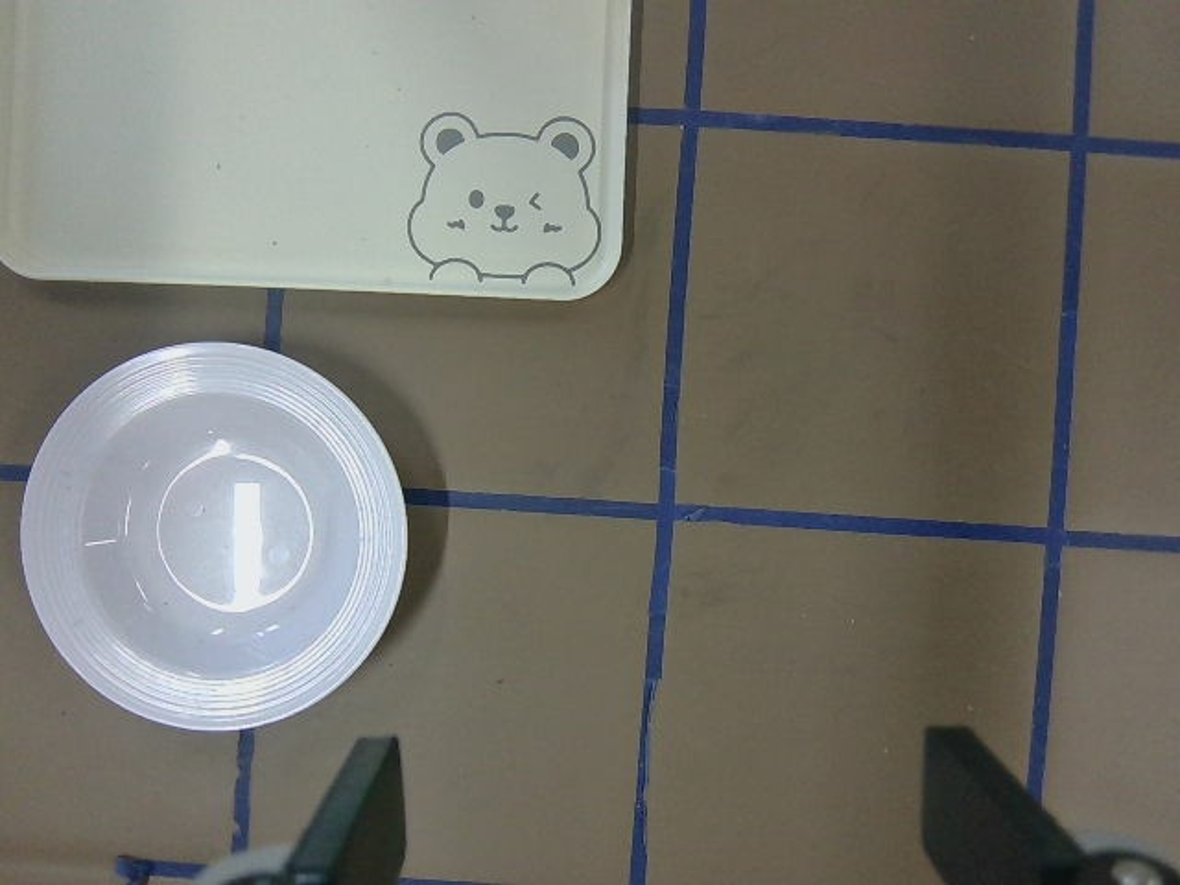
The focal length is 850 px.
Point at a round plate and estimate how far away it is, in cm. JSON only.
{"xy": [214, 515], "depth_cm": 51.7}
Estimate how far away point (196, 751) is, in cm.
52.4
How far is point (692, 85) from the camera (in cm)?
52.0
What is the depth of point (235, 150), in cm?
51.7
